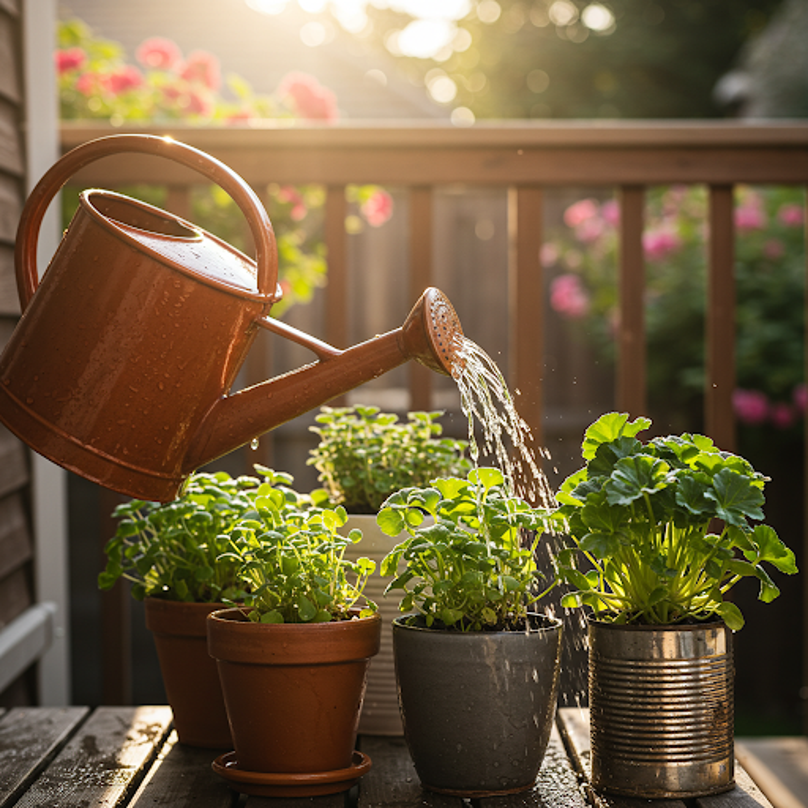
- Looking at the gray ceramic pot at 477,704, how wide is it? (in m) Answer in JSON.
- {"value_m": 0.115}
- How big is the terracotta saucer at 289,780 along its longest side? (in m) Answer in JSON.
- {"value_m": 0.107}
- Estimate the actual length of the white ribbed pot at 389,609. (in m) Answer in JSON.
- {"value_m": 0.182}
- From this photo, how wide is the rusty tin can at 662,709? (in m) Answer in JSON.
- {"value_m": 0.100}
